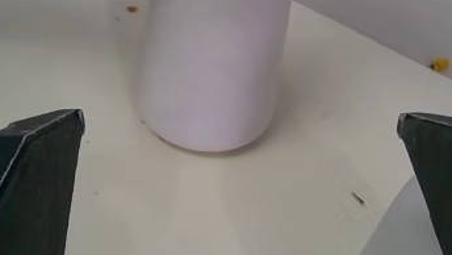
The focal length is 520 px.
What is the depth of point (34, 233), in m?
0.07
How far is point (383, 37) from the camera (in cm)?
41.0
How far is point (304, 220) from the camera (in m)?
0.27
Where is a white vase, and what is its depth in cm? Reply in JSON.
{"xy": [206, 87], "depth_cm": 26.1}
